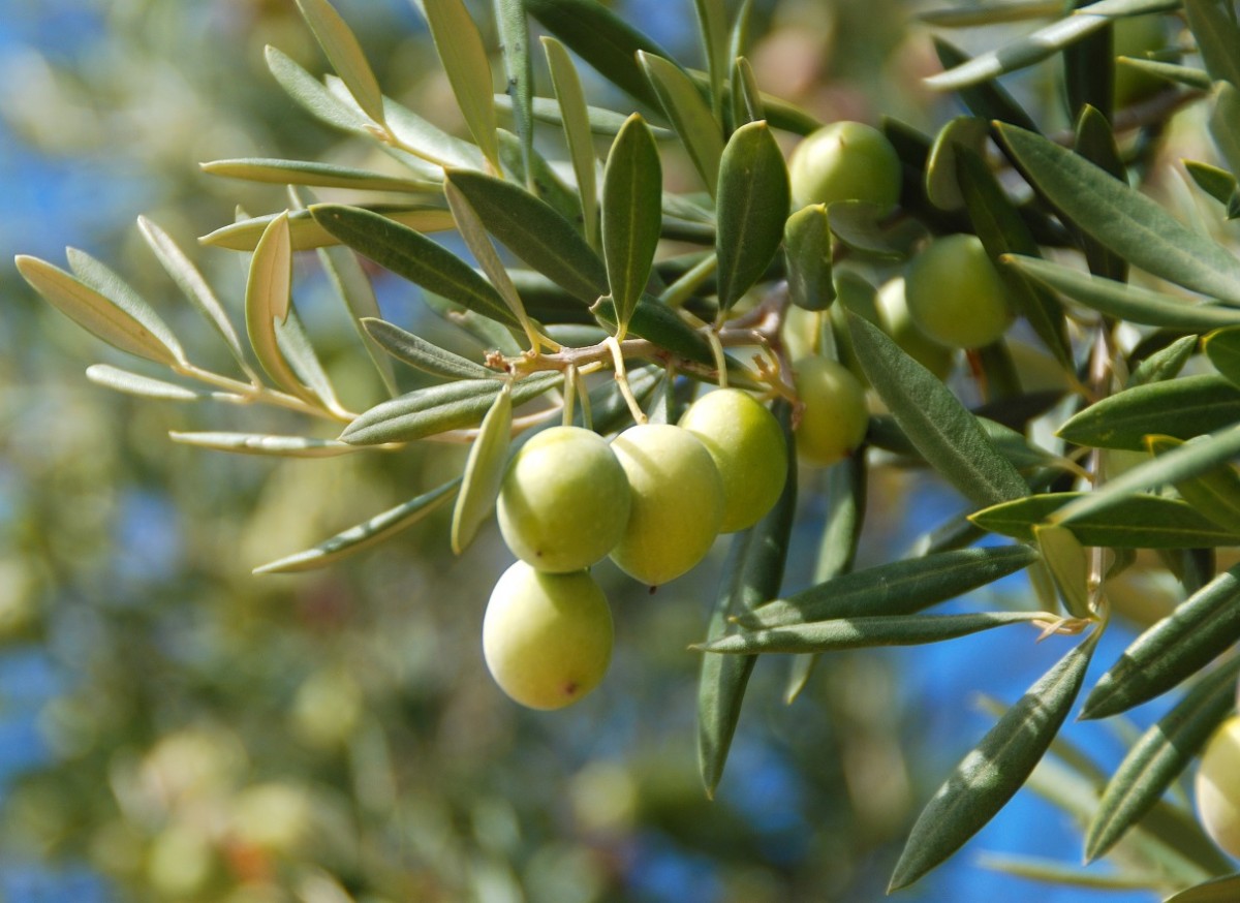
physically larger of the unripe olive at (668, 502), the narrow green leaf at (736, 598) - the narrow green leaf
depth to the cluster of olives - 0.249 meters
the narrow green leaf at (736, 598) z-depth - 0.298 meters
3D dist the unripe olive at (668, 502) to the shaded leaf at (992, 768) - 0.058 meters
